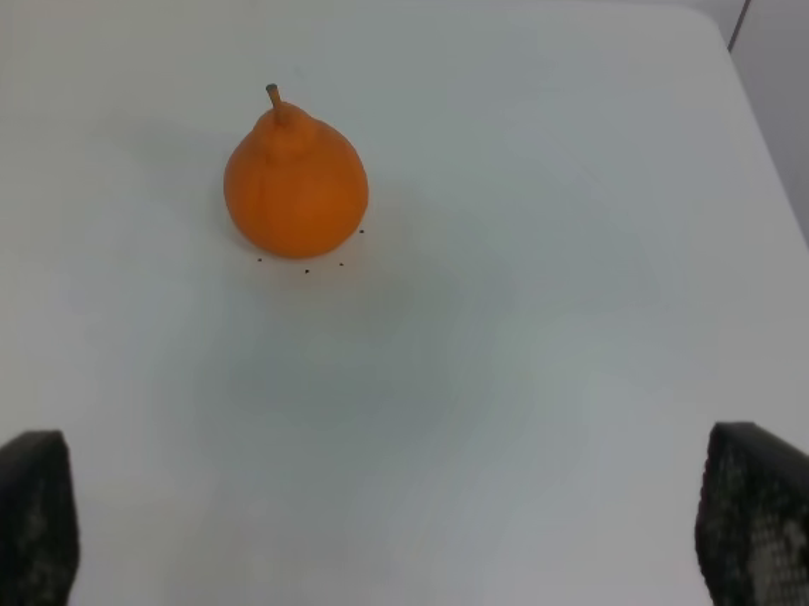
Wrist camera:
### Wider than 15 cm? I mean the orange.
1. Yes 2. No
2

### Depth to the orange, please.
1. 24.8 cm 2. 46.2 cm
2

